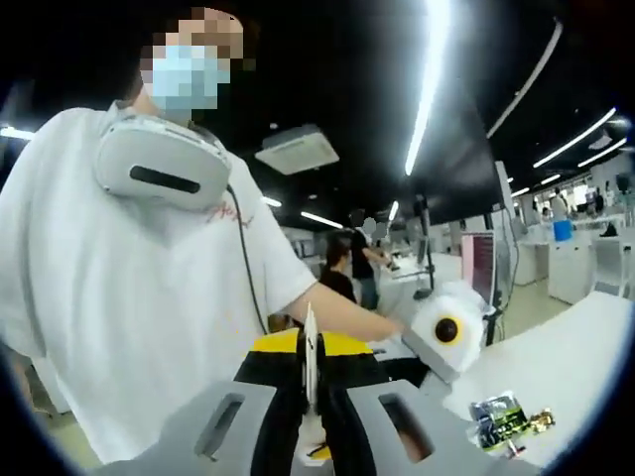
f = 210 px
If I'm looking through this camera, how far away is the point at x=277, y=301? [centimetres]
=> 34.2 centimetres.
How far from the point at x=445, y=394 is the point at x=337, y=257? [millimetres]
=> 1650 millimetres.
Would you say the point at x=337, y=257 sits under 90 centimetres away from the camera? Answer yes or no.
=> No.
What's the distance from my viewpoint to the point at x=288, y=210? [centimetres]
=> 538.9 centimetres.
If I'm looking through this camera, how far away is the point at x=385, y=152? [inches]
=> 115.1 inches.
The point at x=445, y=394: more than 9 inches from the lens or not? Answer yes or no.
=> No.
